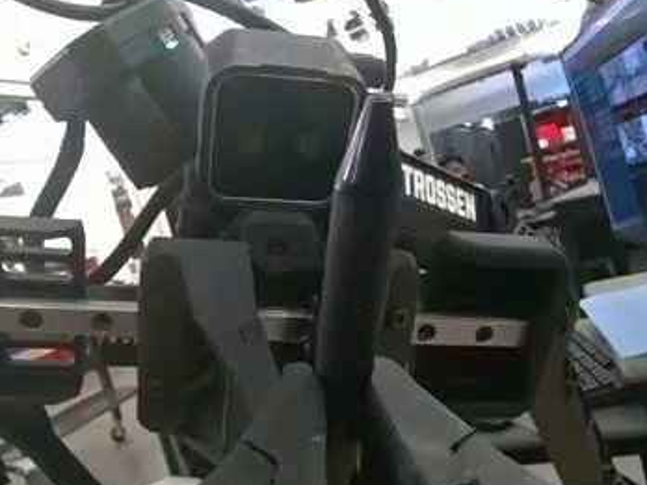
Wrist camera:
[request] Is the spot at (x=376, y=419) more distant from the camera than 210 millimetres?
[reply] No
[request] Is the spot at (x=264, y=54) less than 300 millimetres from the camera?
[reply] Yes
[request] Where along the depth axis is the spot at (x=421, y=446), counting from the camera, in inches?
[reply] 2.8 inches
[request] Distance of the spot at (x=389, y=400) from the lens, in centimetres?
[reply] 8.7 centimetres
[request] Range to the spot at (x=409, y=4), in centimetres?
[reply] 464.4 centimetres
